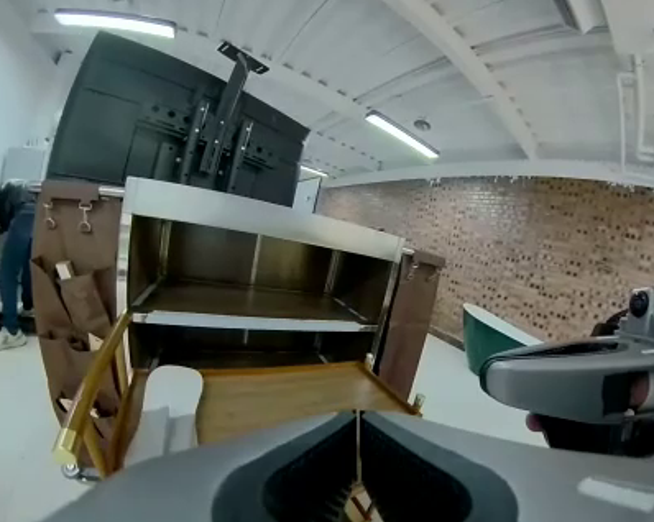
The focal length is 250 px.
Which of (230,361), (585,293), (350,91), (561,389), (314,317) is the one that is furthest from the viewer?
(350,91)

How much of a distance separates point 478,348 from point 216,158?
284.1cm

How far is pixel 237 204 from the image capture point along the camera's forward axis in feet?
1.841

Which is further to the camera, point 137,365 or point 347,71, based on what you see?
point 347,71

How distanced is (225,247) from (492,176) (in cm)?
364.2

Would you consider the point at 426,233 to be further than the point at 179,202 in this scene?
Yes

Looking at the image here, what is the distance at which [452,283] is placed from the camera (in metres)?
3.337

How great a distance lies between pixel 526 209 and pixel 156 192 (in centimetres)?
362.0

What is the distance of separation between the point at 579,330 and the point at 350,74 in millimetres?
4069

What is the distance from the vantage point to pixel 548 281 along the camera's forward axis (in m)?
2.259

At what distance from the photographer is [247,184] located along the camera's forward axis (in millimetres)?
1236

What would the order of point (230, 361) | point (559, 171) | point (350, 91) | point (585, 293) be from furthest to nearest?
point (350, 91) > point (559, 171) > point (585, 293) > point (230, 361)

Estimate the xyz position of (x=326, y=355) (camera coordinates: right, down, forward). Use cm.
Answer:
(-1.0, 44.4, 111.5)

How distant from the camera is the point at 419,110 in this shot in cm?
303.5

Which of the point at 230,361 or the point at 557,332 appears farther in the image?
the point at 557,332

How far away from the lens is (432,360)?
2.548 m

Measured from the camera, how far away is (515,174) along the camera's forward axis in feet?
9.096

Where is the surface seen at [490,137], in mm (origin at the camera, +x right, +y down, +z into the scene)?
(2180, -1793, 2867)

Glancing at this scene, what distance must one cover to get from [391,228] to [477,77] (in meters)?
3.045

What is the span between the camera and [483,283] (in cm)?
293.8

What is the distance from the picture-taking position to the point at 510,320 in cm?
255.7

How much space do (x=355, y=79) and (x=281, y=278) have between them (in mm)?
3034

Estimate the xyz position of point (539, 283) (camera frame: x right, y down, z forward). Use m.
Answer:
(2.532, 0.196, 2.338)
